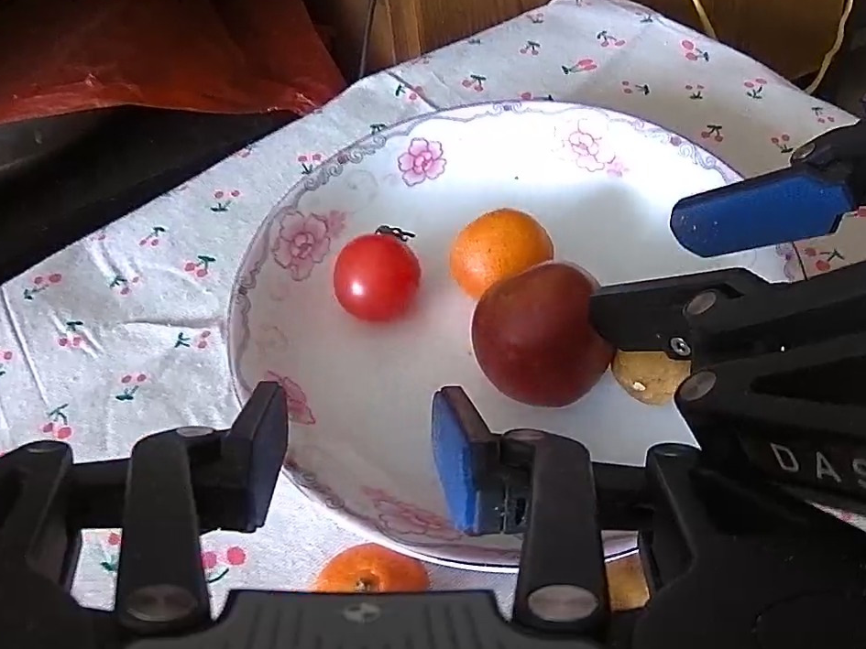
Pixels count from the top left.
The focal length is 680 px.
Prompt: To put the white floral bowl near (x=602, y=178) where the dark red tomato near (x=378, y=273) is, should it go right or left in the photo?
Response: left

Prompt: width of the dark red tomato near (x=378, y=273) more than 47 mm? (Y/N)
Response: N

